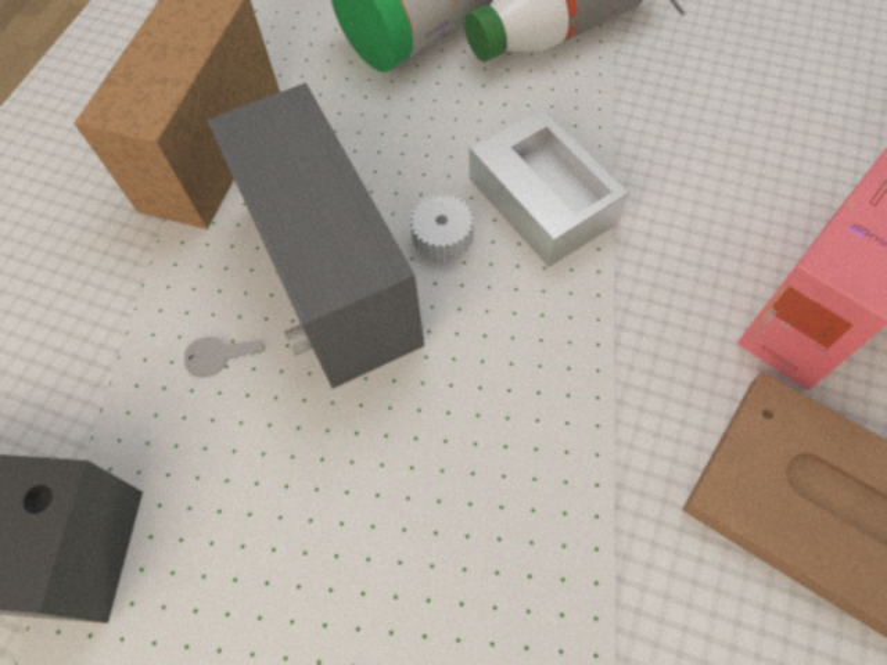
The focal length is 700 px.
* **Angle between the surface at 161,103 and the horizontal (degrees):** 0
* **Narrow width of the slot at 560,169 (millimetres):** 26
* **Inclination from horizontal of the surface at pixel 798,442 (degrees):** 0
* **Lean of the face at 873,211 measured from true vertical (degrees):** 90
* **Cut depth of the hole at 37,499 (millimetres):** 8
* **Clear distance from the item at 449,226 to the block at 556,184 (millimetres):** 18
